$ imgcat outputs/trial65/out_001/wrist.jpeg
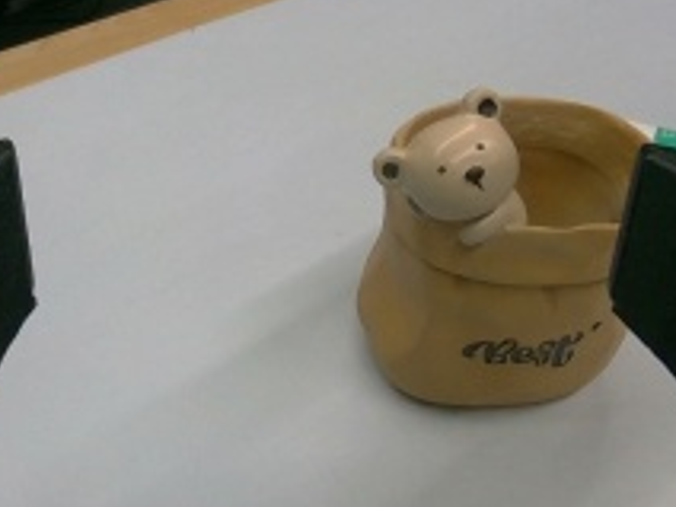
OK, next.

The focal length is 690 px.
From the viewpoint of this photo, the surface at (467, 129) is 0.170 m away.
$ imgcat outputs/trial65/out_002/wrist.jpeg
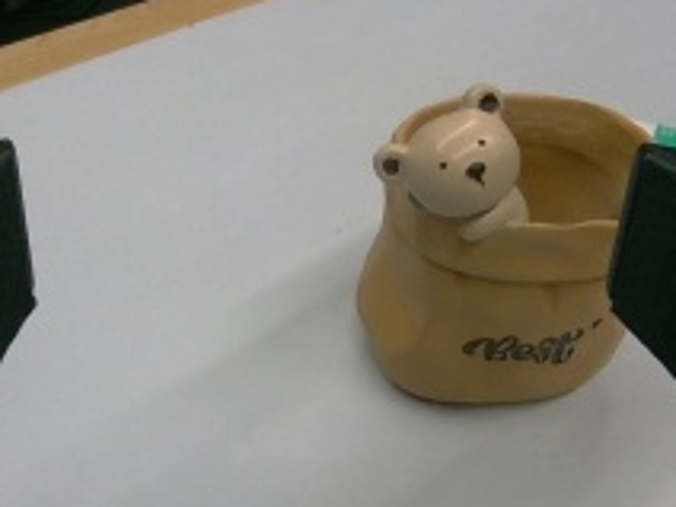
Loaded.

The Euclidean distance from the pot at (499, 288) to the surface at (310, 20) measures 0.302 m.
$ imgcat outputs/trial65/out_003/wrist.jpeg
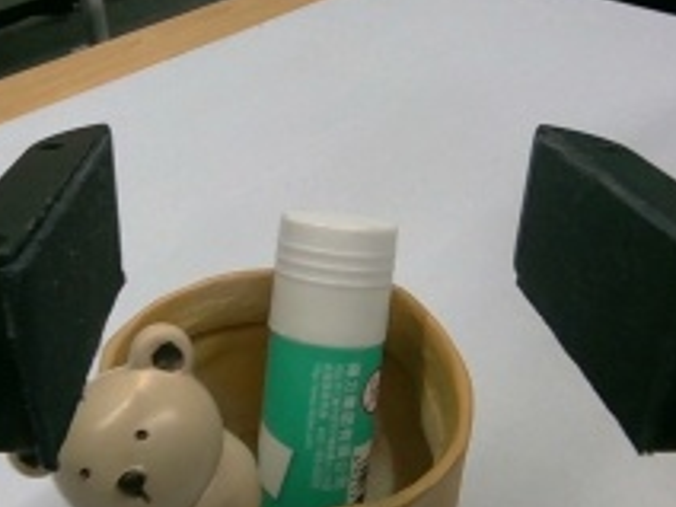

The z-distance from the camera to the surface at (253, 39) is 0.457 m.
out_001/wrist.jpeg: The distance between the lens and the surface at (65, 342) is 0.250 m.
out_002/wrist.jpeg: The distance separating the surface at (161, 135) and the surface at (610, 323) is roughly 0.230 m.
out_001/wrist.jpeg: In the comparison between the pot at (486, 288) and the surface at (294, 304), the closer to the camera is the pot at (486, 288).
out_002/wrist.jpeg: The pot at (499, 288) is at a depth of 0.194 m.
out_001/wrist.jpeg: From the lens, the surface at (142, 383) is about 0.238 m away.
